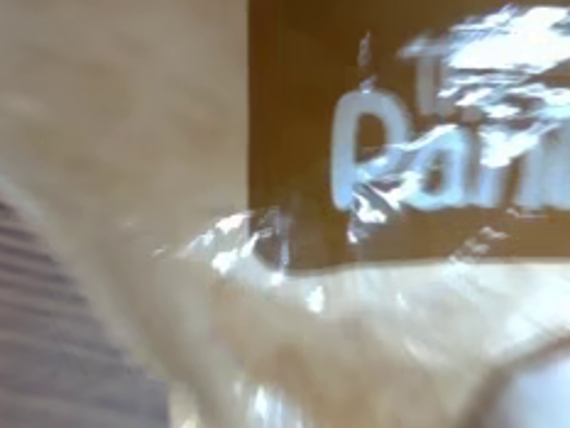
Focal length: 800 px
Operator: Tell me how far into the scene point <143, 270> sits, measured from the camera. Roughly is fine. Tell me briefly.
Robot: 6 in from the camera.
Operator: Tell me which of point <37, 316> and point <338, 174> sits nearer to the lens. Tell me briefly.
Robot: point <338, 174>
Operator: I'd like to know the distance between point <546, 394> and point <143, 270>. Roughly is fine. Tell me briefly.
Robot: I'd say 3 in.
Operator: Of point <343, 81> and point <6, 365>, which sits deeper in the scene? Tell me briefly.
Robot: Point <6, 365>, it's more distant.
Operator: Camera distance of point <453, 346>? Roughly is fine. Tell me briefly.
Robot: 5 in or so.
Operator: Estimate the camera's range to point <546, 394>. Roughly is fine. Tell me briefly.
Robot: It's about 5 in away.
